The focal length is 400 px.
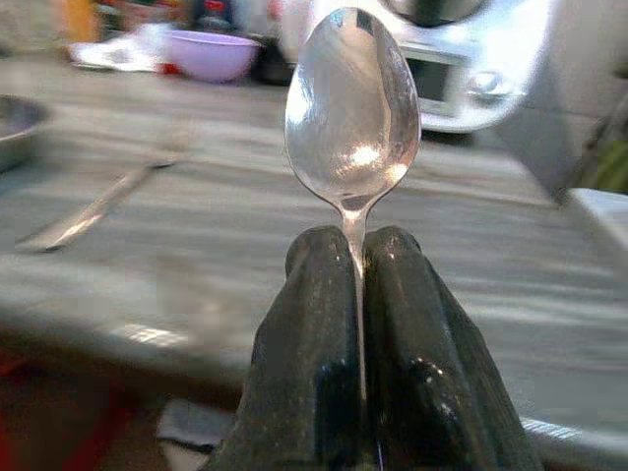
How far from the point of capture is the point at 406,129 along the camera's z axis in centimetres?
11.9

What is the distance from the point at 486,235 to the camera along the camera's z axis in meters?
0.291

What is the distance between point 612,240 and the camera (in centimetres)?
35.0

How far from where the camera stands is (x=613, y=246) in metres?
0.345

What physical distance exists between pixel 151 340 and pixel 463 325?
0.141m

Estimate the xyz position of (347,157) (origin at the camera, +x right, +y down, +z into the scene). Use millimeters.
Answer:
(10, -24, 120)

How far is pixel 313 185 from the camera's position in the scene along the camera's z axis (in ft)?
0.396

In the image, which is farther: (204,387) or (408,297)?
(204,387)

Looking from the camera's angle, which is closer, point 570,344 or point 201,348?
point 201,348

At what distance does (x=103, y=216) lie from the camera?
0.238 meters

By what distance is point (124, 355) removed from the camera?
0.168 meters

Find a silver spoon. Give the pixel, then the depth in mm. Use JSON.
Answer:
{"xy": [354, 107], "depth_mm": 120}

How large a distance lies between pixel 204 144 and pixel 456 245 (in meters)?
0.245

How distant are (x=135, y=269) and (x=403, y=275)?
0.544 ft

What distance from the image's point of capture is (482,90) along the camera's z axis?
1.550 ft

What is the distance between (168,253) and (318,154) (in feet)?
0.422

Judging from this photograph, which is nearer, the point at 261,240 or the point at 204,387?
the point at 204,387

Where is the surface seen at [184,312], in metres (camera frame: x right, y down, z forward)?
(-0.058, 0.034, 0.180)
